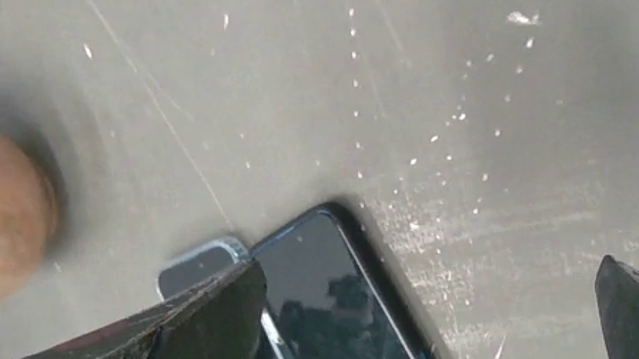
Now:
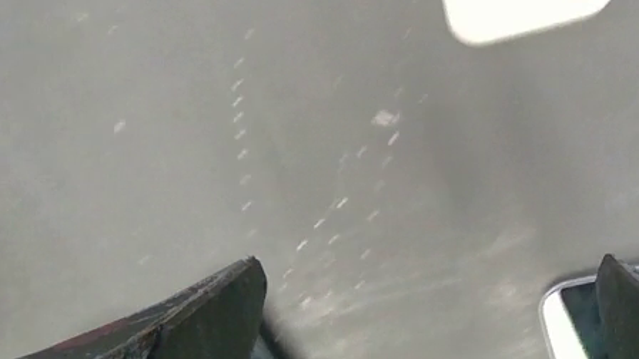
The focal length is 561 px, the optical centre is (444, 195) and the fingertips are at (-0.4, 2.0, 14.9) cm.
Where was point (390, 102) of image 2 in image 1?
out of view
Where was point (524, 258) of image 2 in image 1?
out of view
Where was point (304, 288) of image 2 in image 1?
[412, 210]
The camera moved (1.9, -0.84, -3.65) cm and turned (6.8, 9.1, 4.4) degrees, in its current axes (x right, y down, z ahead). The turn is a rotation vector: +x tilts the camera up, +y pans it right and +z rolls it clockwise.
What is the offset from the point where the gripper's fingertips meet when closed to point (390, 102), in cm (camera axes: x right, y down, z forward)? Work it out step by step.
Match in image 1: out of view, so can't triangulate
Depth ~ 27.8 cm
Right of the camera = (x - centre x) * depth / focal length = (390 - 444) * 27.8 / 561 = -2.7 cm
Down from the camera = (y - centre y) * depth / focal length = (102 - 195) * 27.8 / 561 = -4.6 cm
From the fingertips = (right, down, depth) - fingertips = (-2.7, -4.6, 27.8) - (-0.4, 2.0, 14.9) = (-2.3, -6.6, 12.9) cm
If I closed now, would that point be between the fingertips? no
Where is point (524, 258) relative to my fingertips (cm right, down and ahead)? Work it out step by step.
Match in image 1: out of view, so can't triangulate
Depth ~ 27.0 cm
Right of the camera = (x - centre x) * depth / focal length = (524 - 444) * 27.0 / 561 = 3.9 cm
Down from the camera = (y - centre y) * depth / focal length = (258 - 195) * 27.0 / 561 = 3.0 cm
From the fingertips = (right, down, depth) - fingertips = (3.9, 3.0, 27.0) - (-0.4, 2.0, 14.9) = (4.3, 1.0, 12.1) cm
If I closed now, would that point be between the fingertips? no
